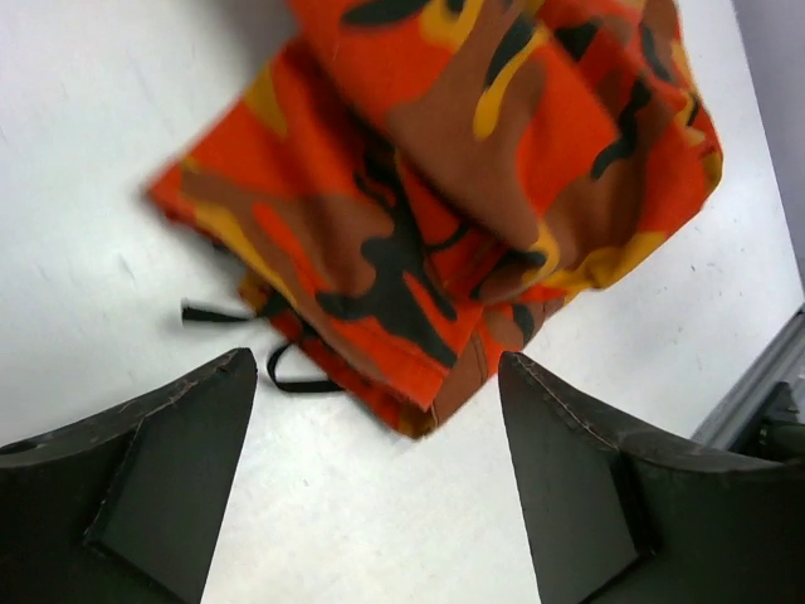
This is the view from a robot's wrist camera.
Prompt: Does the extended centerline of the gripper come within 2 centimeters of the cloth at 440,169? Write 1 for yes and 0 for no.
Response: 0

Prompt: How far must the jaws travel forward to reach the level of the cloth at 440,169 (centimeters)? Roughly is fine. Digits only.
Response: 12

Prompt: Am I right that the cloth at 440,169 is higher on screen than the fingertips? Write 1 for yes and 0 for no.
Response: 1

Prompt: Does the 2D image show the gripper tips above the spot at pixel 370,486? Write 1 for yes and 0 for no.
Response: 1

